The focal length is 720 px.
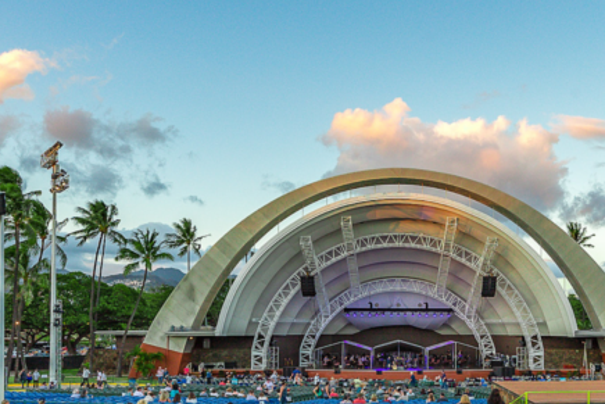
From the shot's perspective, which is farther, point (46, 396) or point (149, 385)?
point (149, 385)

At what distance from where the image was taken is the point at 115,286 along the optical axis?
68.0 meters

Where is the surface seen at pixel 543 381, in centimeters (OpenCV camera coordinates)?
(1315, 981, 3748)

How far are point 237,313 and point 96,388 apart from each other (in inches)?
547

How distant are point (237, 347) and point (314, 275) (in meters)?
8.11

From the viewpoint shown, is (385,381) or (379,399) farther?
(385,381)

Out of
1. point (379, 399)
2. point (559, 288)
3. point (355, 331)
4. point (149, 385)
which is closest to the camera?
point (379, 399)

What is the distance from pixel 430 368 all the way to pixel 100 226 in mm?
27623

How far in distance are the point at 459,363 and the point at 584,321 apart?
22273 millimetres

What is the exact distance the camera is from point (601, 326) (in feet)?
139

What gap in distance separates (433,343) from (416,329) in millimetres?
1601

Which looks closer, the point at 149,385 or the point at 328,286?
the point at 149,385

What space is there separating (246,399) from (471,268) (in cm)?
2732

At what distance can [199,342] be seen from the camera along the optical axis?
154ft

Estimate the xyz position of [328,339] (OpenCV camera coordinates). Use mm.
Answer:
(2028, 10115, 52246)

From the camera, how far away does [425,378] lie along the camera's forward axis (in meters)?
40.9

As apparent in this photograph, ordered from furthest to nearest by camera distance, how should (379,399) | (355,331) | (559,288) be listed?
1. (355,331)
2. (559,288)
3. (379,399)

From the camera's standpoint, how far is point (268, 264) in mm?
47239

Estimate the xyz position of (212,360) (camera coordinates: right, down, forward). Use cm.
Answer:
(-563, 1039, 4752)

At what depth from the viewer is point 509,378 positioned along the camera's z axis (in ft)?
130

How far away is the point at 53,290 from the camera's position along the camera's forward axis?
107ft

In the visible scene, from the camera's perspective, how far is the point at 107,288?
224 feet

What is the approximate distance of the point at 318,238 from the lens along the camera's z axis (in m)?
47.7
